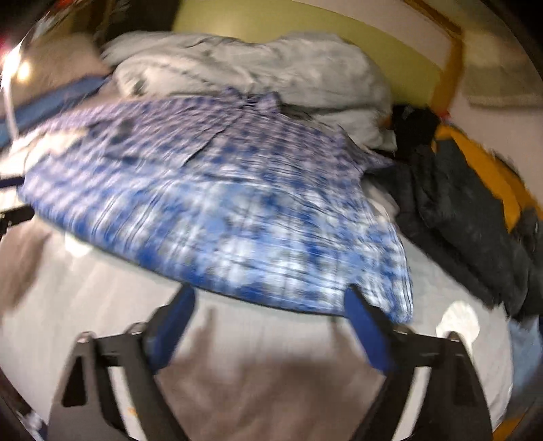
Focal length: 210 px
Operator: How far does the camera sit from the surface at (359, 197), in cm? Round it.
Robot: 30 cm
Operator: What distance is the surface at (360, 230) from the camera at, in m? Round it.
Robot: 0.24 m
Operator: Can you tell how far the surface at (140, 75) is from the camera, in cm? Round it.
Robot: 49 cm
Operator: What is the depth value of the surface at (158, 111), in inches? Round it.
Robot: 18 in
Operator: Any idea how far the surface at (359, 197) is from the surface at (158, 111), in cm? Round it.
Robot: 56 cm
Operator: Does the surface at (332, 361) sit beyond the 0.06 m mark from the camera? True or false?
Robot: true
